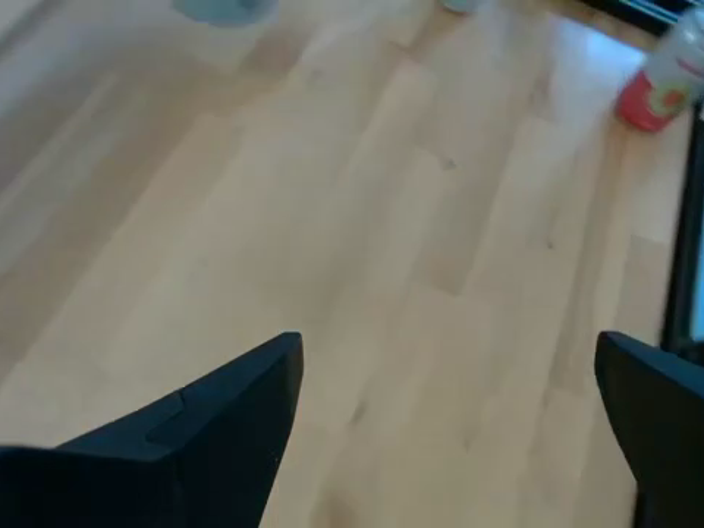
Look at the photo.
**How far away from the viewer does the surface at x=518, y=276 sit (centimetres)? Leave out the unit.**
42.2

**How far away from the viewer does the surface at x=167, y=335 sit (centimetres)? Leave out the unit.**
38.0

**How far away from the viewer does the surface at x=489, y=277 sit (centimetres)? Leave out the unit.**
41.9

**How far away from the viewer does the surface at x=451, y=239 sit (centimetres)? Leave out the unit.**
43.0

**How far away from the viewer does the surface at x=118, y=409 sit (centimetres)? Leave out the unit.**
35.7

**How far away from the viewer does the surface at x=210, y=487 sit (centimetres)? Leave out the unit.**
7.0

